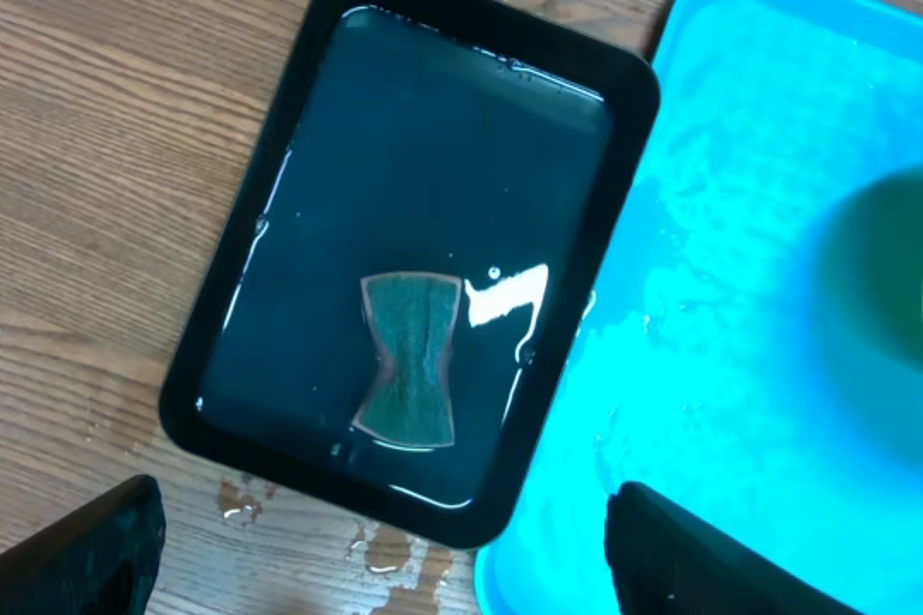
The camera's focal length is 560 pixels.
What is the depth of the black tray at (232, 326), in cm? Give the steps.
Real span: about 19.5 cm
Edges: (240, 189), (582, 314)
Span in pixels = sqrt((582 - 240)^2 + (314 - 189)^2) = 364 px
Distance = focal length * real span / span in pixels = 560 * 19.5 / 364 = 30.0 cm
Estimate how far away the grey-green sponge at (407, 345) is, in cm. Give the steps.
Real span: about 9.2 cm
Edges: (402, 449), (412, 273)
Span in pixels = sqrt((412 - 402)^2 + (449 - 273)^2) = 176 px
Distance = focal length * real span / span in pixels = 560 * 9.2 / 176 = 29.3 cm
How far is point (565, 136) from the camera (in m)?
0.317
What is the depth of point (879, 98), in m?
0.325
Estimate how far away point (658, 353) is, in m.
0.319
